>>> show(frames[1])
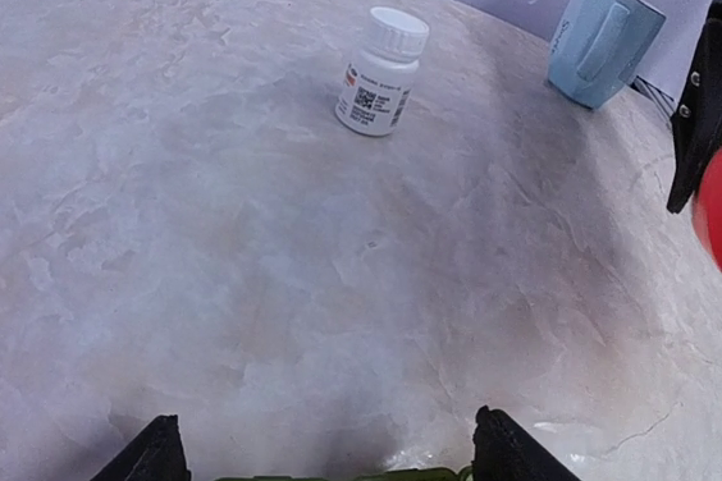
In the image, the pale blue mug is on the right.
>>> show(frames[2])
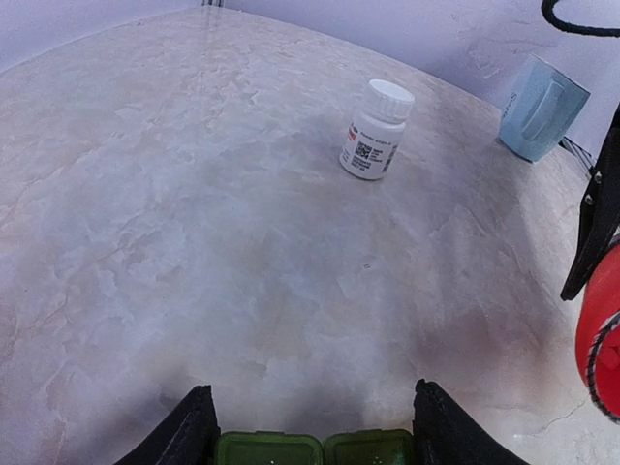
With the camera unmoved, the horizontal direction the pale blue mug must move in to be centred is left.
